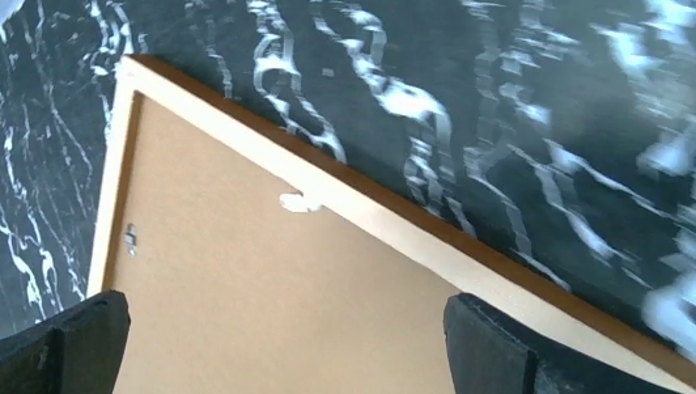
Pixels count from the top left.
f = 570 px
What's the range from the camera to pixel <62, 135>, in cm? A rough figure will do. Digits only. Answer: 40
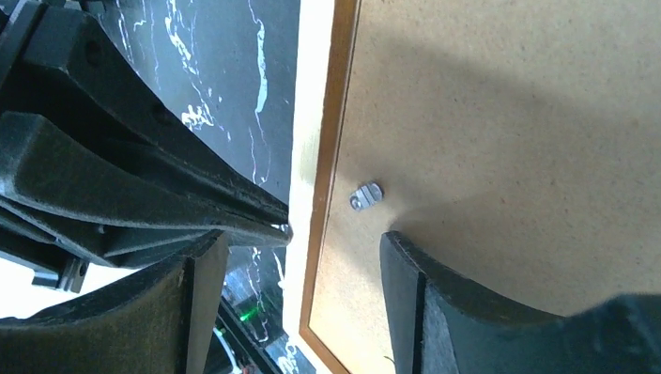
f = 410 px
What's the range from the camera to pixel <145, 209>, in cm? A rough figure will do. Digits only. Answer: 14
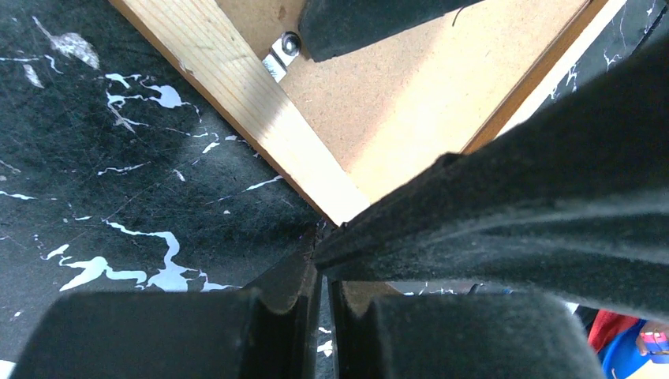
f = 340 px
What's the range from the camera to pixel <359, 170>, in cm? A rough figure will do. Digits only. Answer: 14
